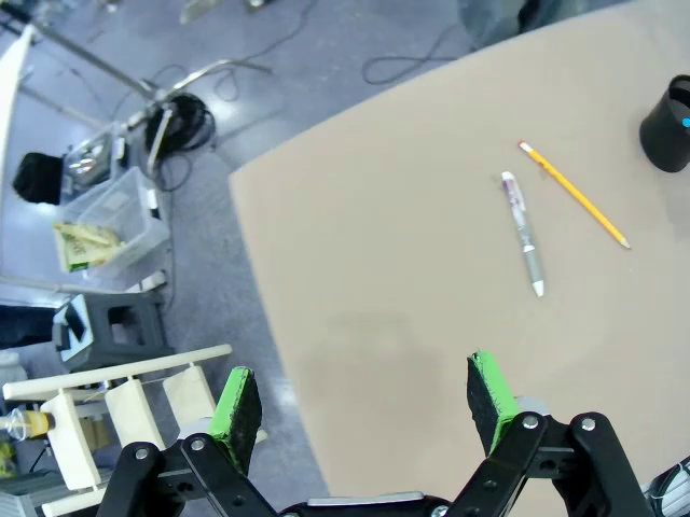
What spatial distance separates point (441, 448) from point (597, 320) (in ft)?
0.75

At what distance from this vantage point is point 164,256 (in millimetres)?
1651

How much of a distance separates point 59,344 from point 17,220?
183.9 cm

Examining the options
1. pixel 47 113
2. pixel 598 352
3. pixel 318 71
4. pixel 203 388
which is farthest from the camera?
pixel 47 113

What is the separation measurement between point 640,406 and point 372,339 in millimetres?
331

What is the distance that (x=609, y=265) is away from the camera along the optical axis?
368mm

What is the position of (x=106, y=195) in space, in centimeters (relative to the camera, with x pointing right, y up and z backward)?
(-118.7, 39.4, -159.1)

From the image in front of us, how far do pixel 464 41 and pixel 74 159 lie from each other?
2.13 metres

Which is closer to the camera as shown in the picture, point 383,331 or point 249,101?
point 383,331

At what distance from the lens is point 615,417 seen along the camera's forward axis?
350mm

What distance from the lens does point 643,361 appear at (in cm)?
34.6

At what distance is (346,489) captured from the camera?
1.425ft

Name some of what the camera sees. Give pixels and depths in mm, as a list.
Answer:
- wooden rack [120, 404]: 1182 mm
- pen [525, 233]: 393 mm

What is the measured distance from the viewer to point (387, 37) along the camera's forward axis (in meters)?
1.40

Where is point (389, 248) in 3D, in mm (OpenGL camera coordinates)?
(43, 33, -445)

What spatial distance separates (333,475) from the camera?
1.443ft

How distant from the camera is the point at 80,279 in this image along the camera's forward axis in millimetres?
1722

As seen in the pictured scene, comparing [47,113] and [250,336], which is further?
[47,113]
